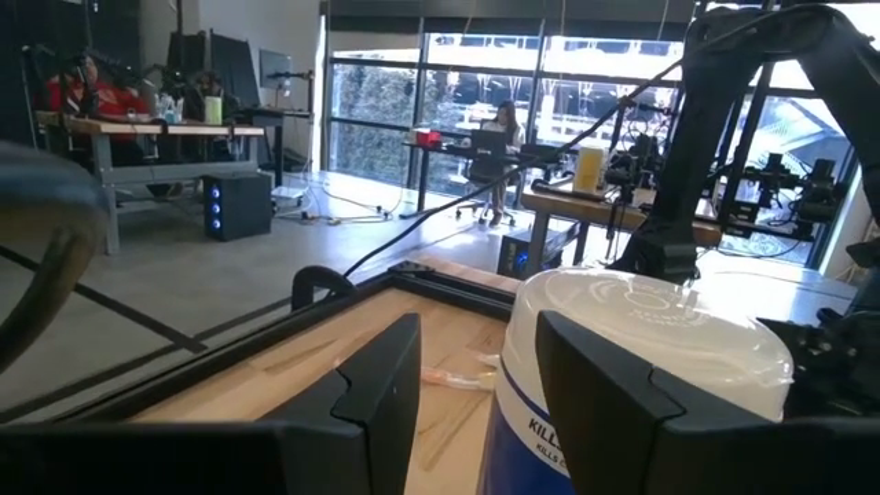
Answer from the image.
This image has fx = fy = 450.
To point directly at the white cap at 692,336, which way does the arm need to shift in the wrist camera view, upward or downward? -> down
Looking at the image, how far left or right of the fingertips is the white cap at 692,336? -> 3.1 in right
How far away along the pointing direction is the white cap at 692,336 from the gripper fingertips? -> about 1.7 in
